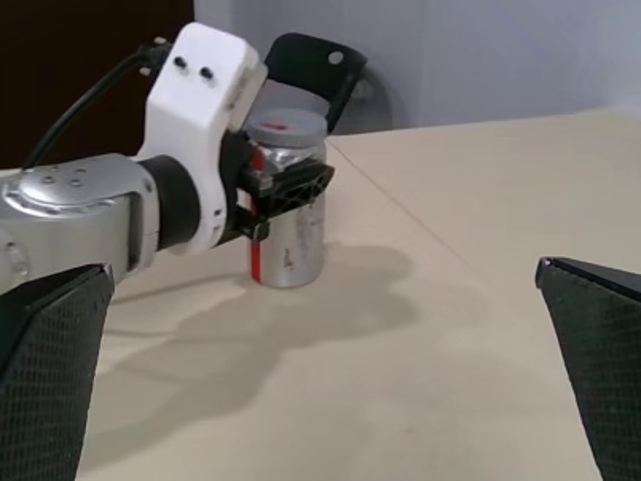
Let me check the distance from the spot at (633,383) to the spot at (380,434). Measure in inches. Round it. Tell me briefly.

The distance separating the spot at (633,383) and the spot at (380,434) is roughly 9 inches.

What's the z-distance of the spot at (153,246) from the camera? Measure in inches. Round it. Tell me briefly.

The camera is separated from the spot at (153,246) by 12 inches.

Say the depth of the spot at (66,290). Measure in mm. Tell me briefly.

The range from the camera to the spot at (66,290) is 84 millimeters.

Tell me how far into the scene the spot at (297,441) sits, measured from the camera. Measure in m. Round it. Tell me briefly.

From the viewpoint of this photo, the spot at (297,441) is 0.30 meters away.

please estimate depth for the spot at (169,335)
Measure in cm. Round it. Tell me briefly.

The spot at (169,335) has a depth from the camera of 37 centimeters.

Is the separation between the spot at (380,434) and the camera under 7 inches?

no

